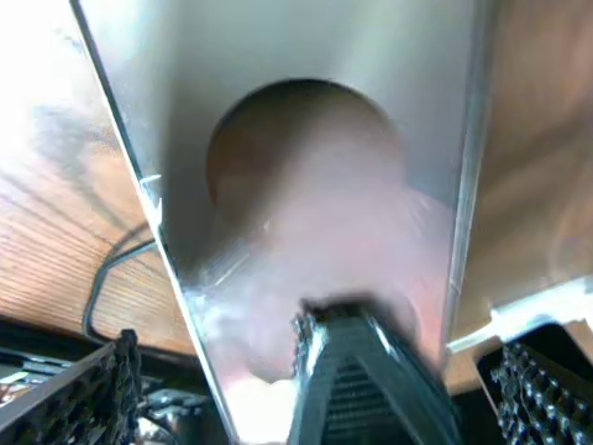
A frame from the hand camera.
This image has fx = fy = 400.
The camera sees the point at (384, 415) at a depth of 5.0 inches.
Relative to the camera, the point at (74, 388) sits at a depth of 2.8 inches.
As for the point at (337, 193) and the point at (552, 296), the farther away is the point at (552, 296).
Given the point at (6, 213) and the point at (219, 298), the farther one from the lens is the point at (6, 213).
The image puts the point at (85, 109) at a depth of 6.9 inches.
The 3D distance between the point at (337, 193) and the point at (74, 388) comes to 2.4 inches.
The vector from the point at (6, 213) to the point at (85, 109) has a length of 3.3 inches.
